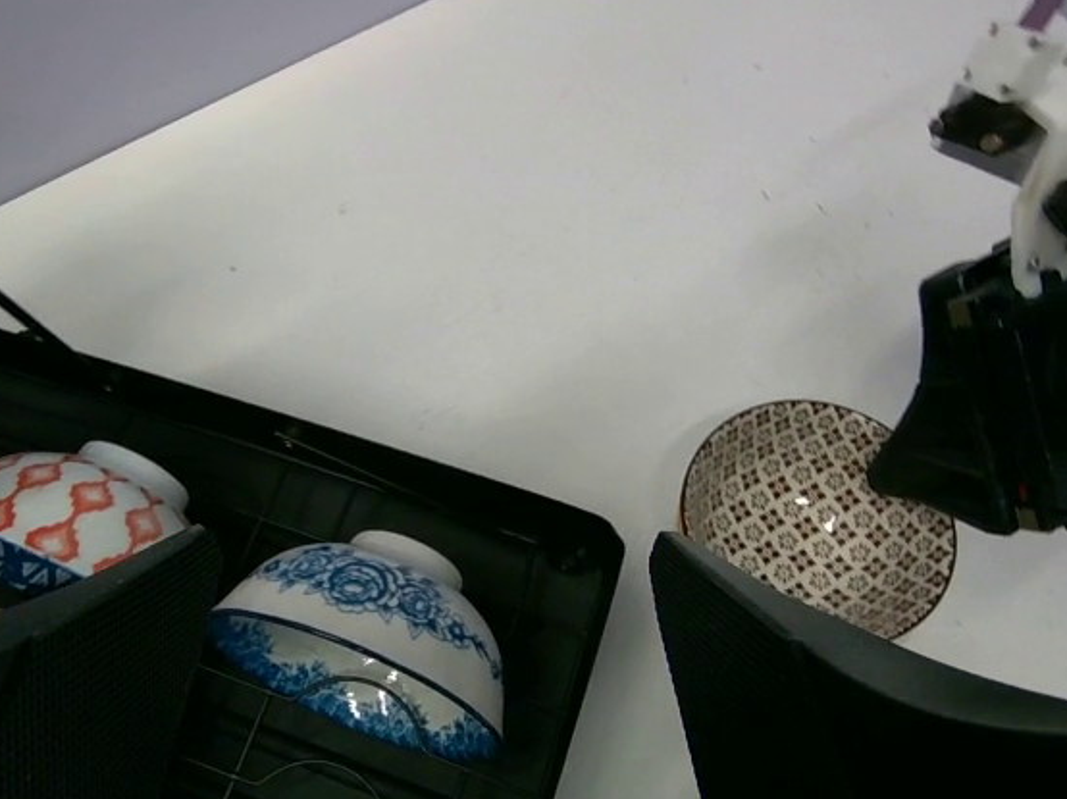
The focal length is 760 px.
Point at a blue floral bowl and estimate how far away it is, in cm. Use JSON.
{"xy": [359, 628], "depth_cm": 23.3}
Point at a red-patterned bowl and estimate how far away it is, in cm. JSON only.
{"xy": [43, 518], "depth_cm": 25.8}
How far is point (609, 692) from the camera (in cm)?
37.2
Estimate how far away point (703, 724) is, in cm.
11.7
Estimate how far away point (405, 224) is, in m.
0.49
